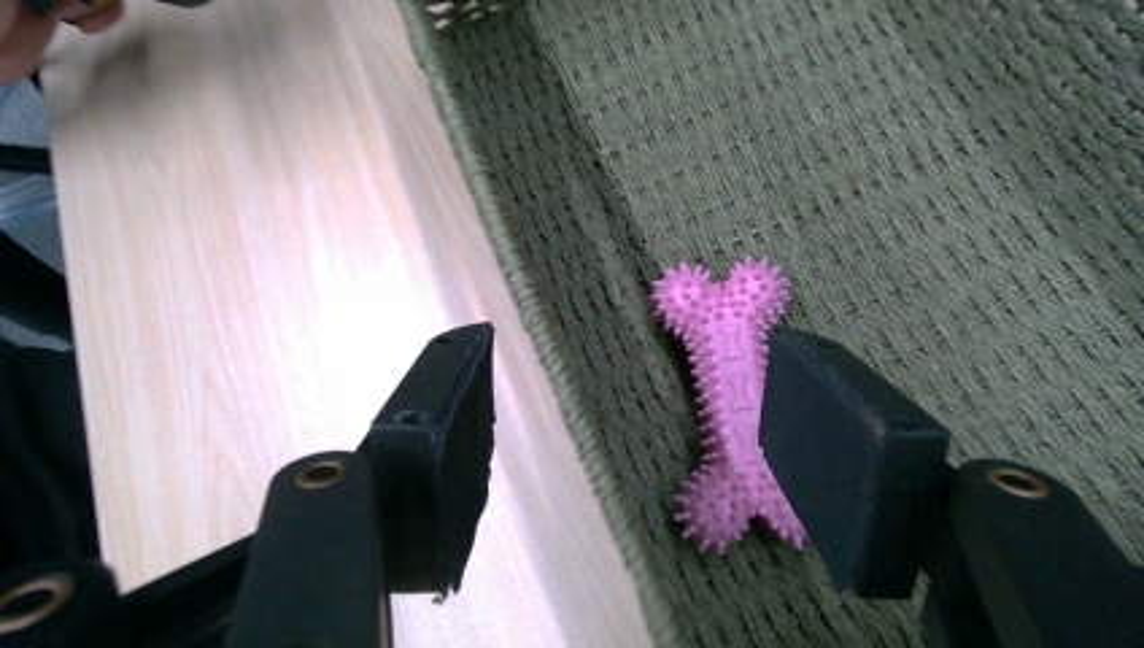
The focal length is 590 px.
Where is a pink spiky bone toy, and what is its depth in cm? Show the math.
Position in the image: (729, 392)
Edge pixels: (721, 282), (737, 538)
Apparent size = sqrt((737 - 721)^2 + (538 - 282)^2) = 256 px
True size: about 10.1 cm
Depth = focal length * true size / apparent size = 590 * 10.1 / 256 = 23.3 cm
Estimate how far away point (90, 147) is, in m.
0.37
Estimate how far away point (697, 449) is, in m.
0.26
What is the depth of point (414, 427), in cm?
7.1
